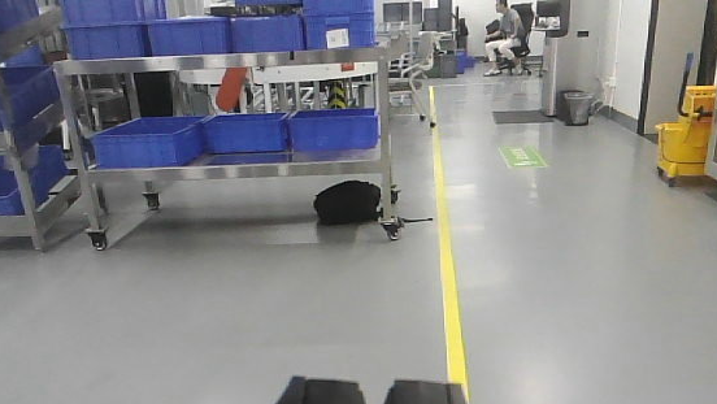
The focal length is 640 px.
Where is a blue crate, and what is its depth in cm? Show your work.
Location: (150, 142)
Edges: (94, 144), (203, 140)
Size in pixels = √((203 − 94)² + (144 − 140)²) = 109 px
Actual size ≈ 51.3 cm
Depth = focal length × actual size ÷ size in pixels = 640 × 51.3 ÷ 109 = 301.2 cm
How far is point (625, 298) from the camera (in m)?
2.32
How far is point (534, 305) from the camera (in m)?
2.29
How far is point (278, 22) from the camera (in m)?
2.84
